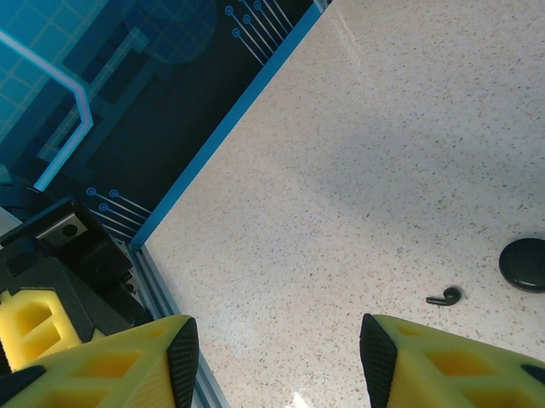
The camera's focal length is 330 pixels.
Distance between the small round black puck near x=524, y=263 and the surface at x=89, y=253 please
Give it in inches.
13.1in
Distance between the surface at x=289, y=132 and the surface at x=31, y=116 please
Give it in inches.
17.7in
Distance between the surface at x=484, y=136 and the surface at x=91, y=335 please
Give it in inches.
16.7in
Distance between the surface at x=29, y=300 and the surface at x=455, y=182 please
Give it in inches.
15.6in
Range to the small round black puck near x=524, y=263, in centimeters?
28.9cm
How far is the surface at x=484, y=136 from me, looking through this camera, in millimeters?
380mm
